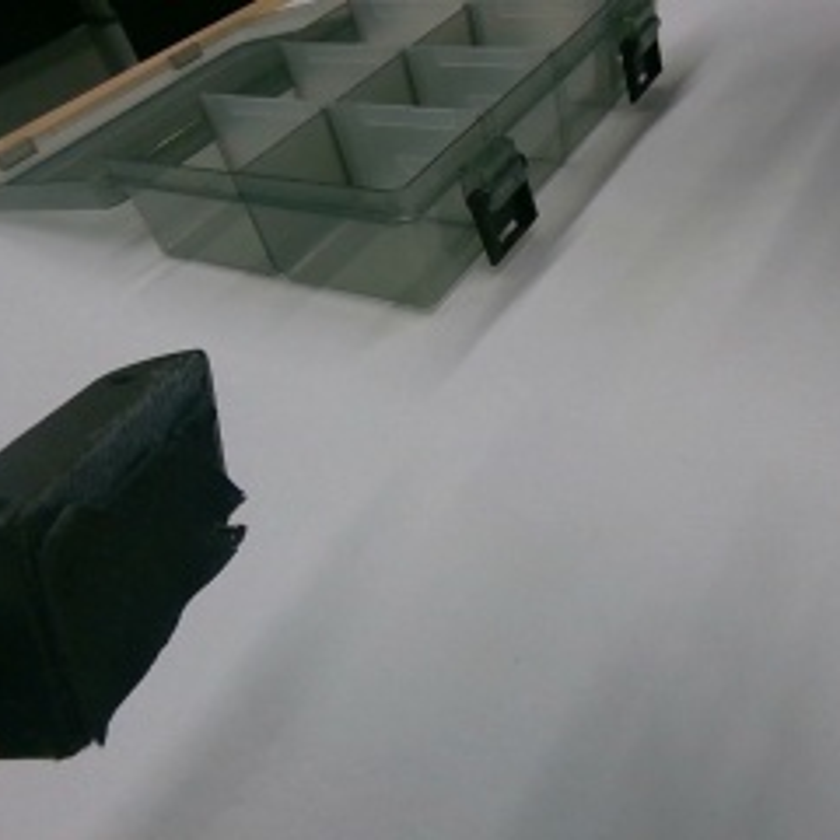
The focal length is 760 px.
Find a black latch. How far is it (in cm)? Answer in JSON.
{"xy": [498, 187], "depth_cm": 23.1}
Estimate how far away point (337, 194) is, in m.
0.21
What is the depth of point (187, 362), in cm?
9.1
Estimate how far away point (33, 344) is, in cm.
26.3
